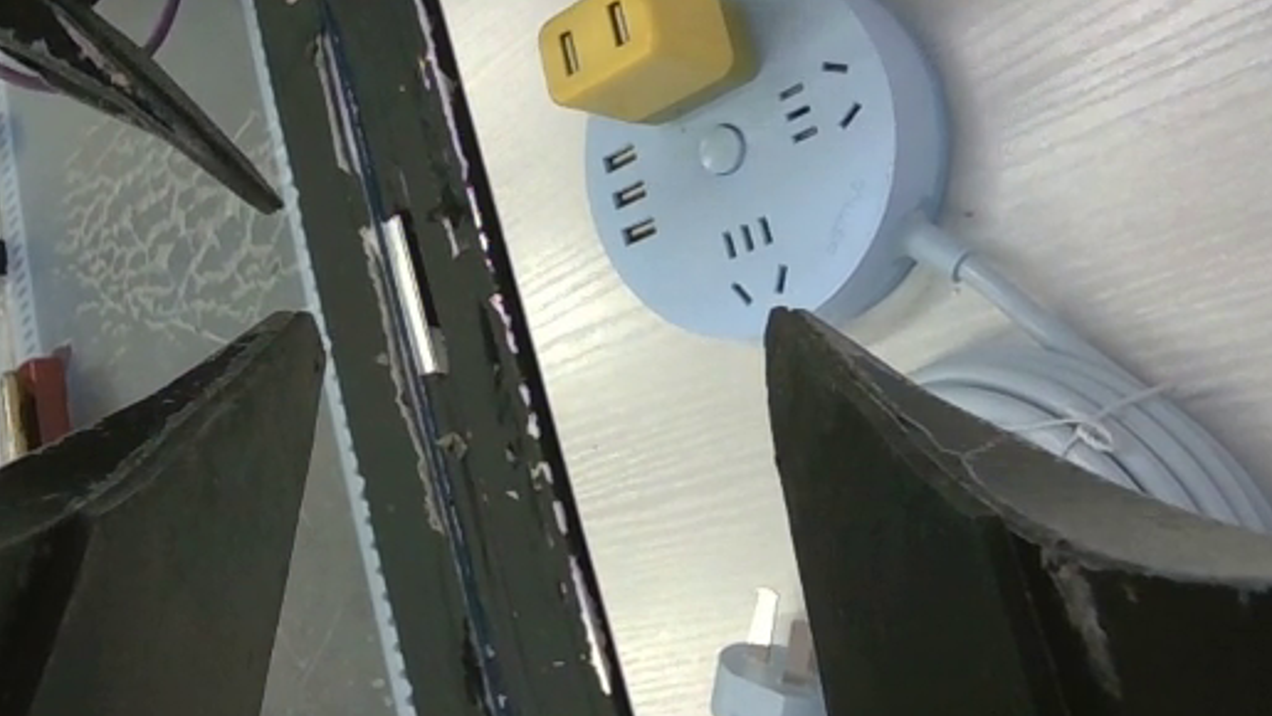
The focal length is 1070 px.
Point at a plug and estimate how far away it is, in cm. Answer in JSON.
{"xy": [643, 50], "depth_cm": 26.7}
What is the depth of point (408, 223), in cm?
45.3
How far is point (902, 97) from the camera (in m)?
0.273
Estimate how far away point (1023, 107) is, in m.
0.273
